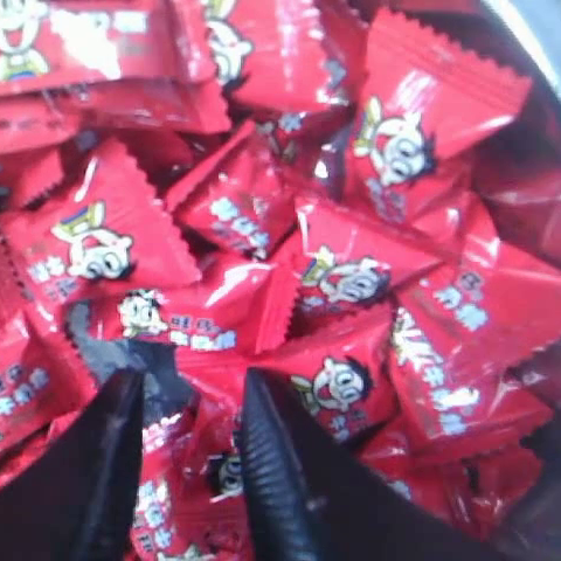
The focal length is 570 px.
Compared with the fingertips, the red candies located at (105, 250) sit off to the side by 0.016 m to the left.
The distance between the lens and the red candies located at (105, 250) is 0.105 m.
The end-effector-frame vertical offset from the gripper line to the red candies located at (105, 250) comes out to 0.036 m up.
